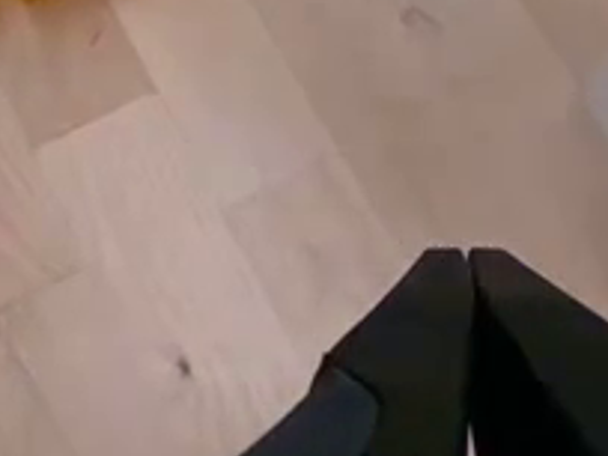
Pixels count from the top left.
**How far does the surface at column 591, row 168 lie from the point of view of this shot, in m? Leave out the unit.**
0.350

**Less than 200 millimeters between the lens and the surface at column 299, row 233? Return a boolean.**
false

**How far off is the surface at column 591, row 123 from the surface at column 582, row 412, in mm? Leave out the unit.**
305

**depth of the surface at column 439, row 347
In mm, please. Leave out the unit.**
79

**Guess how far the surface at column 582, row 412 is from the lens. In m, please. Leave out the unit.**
0.068

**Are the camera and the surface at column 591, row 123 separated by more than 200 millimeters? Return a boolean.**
true

